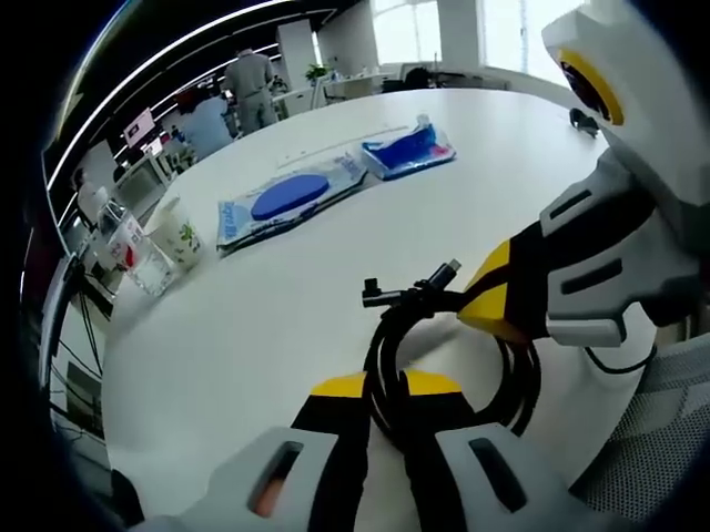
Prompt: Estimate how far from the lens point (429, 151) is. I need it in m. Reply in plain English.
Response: I'd estimate 0.324 metres.

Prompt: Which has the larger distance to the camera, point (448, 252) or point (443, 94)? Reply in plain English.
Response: Point (443, 94), I'd say.

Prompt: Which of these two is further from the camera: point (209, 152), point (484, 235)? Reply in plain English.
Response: point (209, 152)

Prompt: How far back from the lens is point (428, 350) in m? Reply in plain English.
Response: 0.152 metres or so.

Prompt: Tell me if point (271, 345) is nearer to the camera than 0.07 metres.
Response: no

